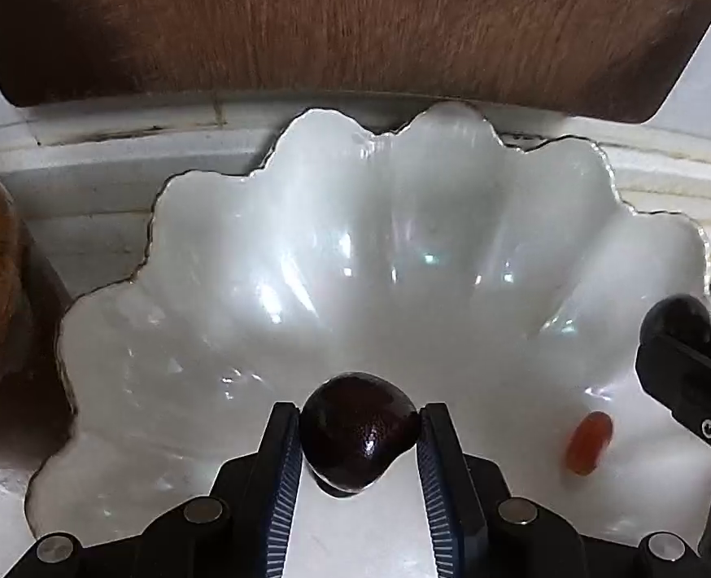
How far from the camera would you say point <470, 63> is? Roughly is fine. Answer: 16 cm
Taking 9 cm as the threshold, is point <618, 348> beyond it from the camera? Answer: yes
depth from camera for point <285, 55>
Roughly is fine. Answer: 15 cm
I'm trying to figure out if point <365, 292> or point <223, 249> is closer to the camera. Which? Answer: point <223, 249>
Estimate depth: point <30, 514>. Roughly is fine. Answer: 12 cm
